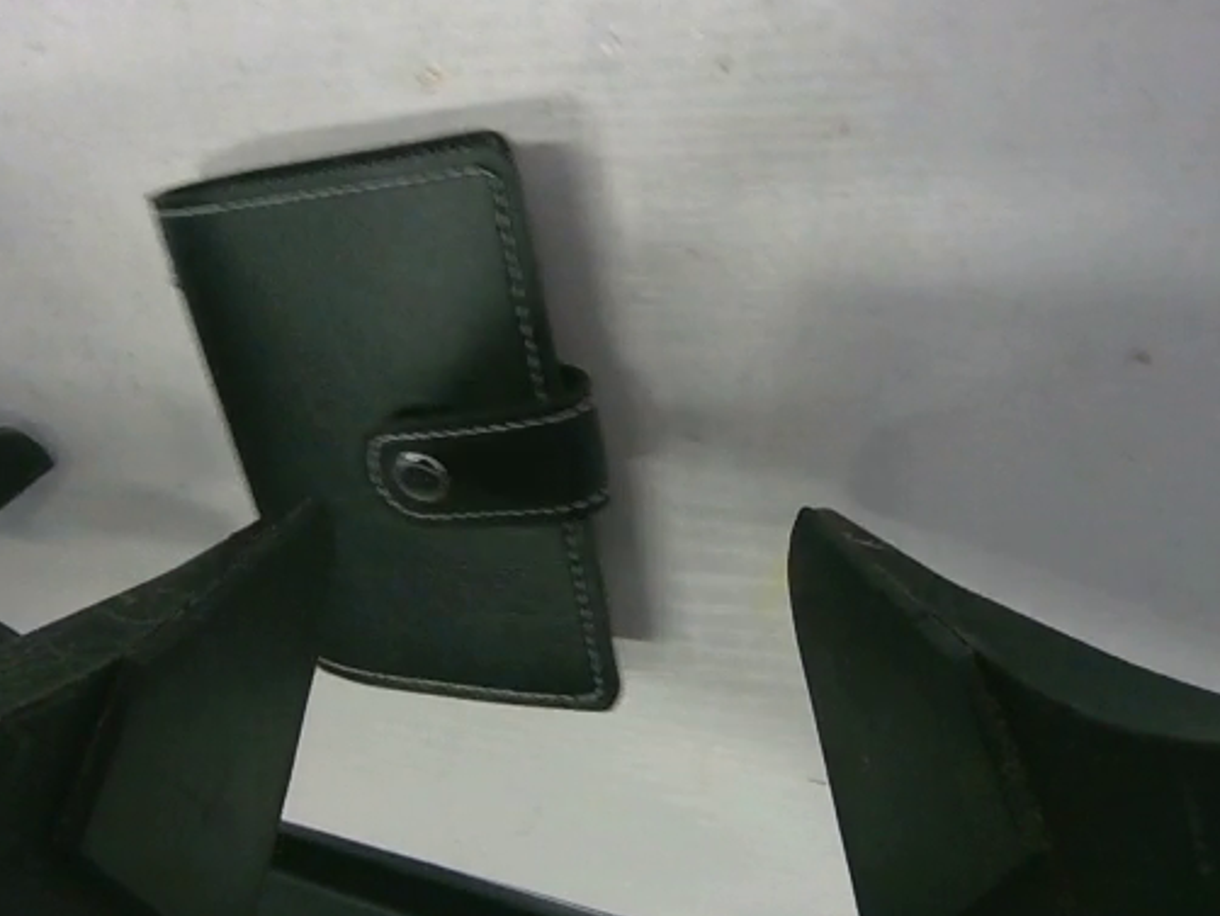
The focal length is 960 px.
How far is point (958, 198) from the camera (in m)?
0.13
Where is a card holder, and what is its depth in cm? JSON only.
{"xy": [365, 300], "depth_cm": 16.1}
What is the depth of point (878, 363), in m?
0.15
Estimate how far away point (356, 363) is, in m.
0.17
